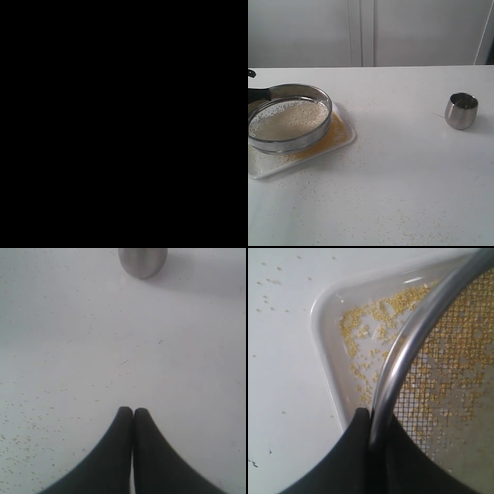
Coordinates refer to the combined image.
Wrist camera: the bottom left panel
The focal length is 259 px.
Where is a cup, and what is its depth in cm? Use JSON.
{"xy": [143, 260], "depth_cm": 37.4}
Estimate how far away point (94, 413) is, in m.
0.34
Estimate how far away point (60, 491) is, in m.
0.06
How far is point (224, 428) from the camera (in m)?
0.34
